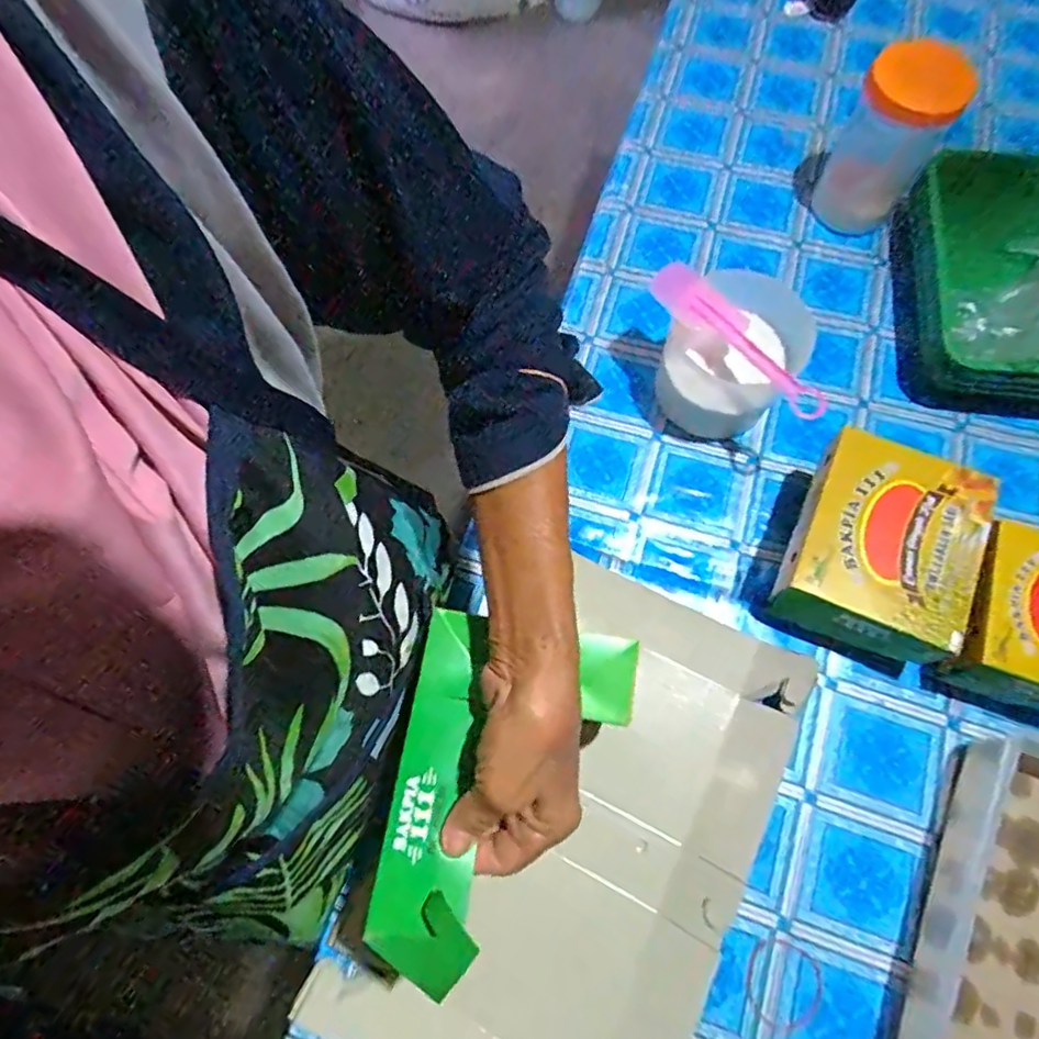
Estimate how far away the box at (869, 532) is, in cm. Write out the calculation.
Edge pixels: (925, 453), (856, 648)
True span ~ 17.8 cm
Apparent span = sqrt((925 - 856)**2 + (648 - 453)**2) = 207 px
Focal length ~ 620 px
Distance from the camera = focal length * true span / apparent span = 620 * 17.8 / 207 = 53.3 cm
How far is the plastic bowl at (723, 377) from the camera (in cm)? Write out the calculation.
Edge pixels: (732, 270), (732, 438)
True span ~ 16.8 cm
Apparent span = 438 - 270 = 168 px
Distance from the camera = focal length * true span / apparent span = 620 * 16.8 / 168 = 62.0 cm
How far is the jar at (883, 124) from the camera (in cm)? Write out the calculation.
Edge pixels: (948, 44), (822, 224)
True span ~ 23.2 cm
Apparent span = sqrt((948 - 822)**2 + (224 - 44)**2) = 220 px
Distance from the camera = focal length * true span / apparent span = 620 * 23.2 / 220 = 65.4 cm
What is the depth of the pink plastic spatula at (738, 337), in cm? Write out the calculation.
Edge pixels: (658, 272), (824, 412)
True span ~ 19.4 cm
Apparent span = sqrt((824 - 658)**2 + (412 - 272)**2) = 217 px
Distance from the camera = focal length * true span / apparent span = 620 * 19.4 / 217 = 55.4 cm
